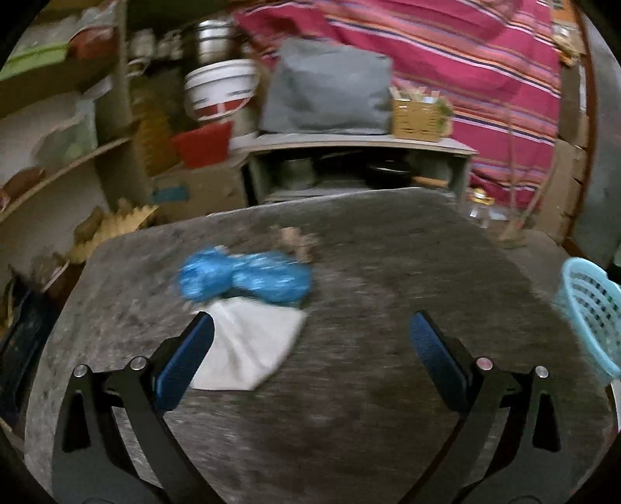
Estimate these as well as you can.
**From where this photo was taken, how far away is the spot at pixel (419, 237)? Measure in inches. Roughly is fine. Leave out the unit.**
12

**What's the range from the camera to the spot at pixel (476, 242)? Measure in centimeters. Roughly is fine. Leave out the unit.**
29

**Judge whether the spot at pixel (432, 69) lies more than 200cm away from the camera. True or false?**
false

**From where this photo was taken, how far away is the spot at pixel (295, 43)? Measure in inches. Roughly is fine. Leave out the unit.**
24

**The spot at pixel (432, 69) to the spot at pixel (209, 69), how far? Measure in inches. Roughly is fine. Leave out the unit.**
37

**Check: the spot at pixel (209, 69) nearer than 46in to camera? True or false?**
true

